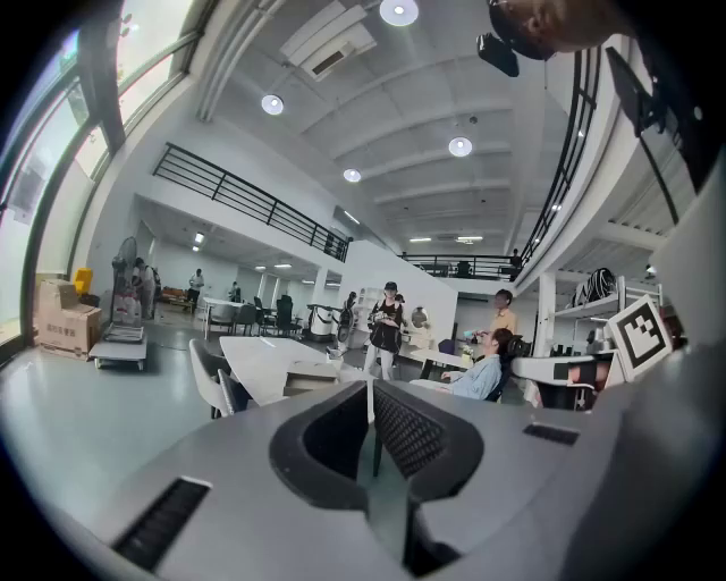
Need depth of the spot at pixel (336, 177) from the camera. Use a full sentence. Answer: The distance between the camera and the spot at pixel (336, 177) comes out to 522 centimetres.
Estimate depth: the spot at pixel (320, 381). Use a full sentence. Answer: The range from the camera to the spot at pixel (320, 381) is 73 centimetres.
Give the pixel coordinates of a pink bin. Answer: I don't see a pink bin.
